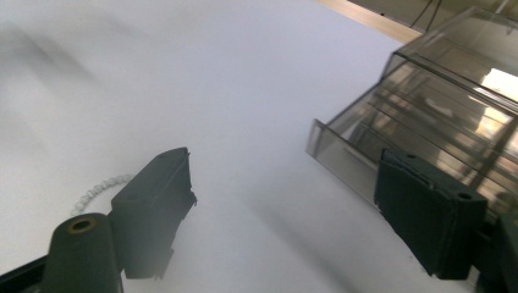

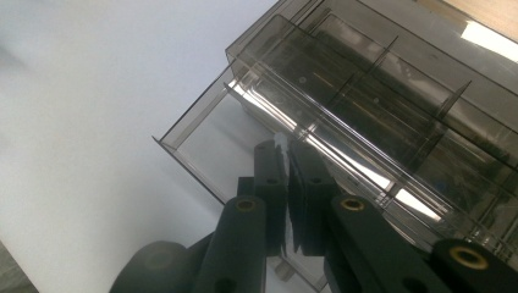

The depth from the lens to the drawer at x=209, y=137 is 0.284 metres.
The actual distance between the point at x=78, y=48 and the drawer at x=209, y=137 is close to 0.213 metres.
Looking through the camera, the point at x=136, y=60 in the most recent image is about 0.318 metres away.
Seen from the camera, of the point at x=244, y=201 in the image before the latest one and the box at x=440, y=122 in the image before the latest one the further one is the point at x=244, y=201 in the image before the latest one.
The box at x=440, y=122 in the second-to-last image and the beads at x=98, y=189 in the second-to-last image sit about 0.255 metres from each other.
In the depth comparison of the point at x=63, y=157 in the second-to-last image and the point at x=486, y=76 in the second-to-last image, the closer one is the point at x=486, y=76 in the second-to-last image.
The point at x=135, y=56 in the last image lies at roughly 0.320 metres from the camera.
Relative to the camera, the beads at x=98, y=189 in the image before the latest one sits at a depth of 0.212 metres.
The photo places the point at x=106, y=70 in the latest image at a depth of 0.319 metres.
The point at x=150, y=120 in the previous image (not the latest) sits 0.261 metres from the camera.
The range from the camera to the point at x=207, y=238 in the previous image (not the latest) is 0.192 metres.
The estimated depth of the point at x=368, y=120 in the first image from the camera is 0.213 metres.
